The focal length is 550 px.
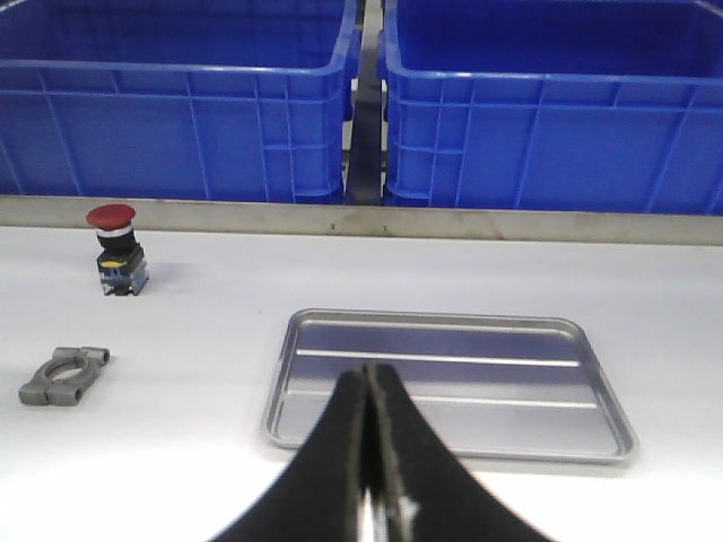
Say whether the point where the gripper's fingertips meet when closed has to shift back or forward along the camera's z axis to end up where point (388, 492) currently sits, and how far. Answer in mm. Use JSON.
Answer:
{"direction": "back", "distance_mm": 45}

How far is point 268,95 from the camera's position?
19.83 inches

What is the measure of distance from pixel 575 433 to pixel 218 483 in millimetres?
218

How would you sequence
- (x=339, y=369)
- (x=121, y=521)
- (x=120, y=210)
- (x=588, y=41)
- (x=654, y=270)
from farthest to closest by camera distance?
(x=588, y=41) > (x=654, y=270) > (x=120, y=210) > (x=339, y=369) > (x=121, y=521)

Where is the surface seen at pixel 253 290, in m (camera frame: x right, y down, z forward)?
(-0.098, 0.028, 0.481)

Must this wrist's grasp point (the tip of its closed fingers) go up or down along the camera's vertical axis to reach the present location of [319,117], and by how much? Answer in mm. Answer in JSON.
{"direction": "up", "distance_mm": 163}

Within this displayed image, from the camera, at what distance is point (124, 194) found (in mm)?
565

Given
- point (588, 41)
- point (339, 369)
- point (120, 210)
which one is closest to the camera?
point (339, 369)

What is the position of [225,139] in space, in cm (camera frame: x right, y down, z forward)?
(-13.4, -11.4, 52.8)

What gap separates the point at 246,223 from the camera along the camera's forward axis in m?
0.559

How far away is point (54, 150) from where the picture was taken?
0.540 m

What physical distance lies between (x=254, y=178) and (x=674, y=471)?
1.378 ft

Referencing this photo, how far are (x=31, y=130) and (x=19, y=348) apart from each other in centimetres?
23.2

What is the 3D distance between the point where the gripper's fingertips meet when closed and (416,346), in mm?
304

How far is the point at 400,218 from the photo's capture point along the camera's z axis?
551mm

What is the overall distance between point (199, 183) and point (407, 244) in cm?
21.7

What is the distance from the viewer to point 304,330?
431 millimetres

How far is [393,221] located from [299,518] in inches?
19.45

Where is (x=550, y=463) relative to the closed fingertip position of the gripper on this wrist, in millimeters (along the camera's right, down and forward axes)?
(109, 90, 215)

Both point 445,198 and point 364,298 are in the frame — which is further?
point 445,198

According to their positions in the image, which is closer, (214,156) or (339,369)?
(339,369)

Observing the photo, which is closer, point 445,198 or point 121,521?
point 121,521

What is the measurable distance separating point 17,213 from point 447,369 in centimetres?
46.9

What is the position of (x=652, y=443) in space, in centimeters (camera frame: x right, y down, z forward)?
(17.8, 11.5, 34.7)

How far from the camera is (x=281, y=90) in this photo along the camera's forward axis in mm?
501

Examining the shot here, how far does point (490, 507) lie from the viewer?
6.8 centimetres

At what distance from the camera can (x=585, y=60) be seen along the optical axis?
0.727 meters
